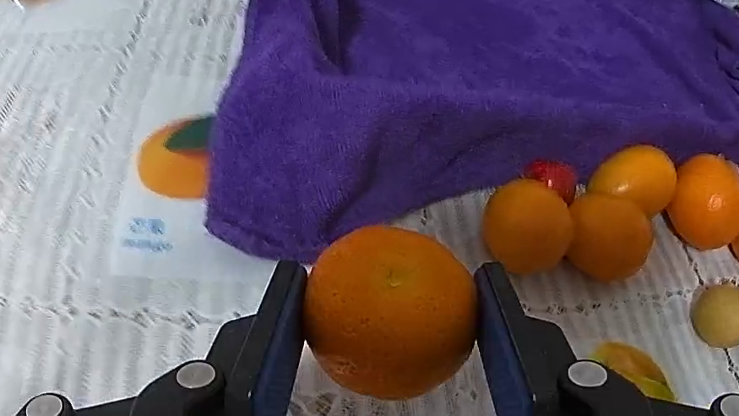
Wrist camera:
Query: What's the big orange located at 390,303's width? No need to be exact.
Result: ~4cm
Query: The big orange located at 390,303 or the purple towel, farther from camera?
Result: the purple towel
Query: Distance of the small red fruit located at 550,172 from the lens? No need to be exact.
Result: ~19cm
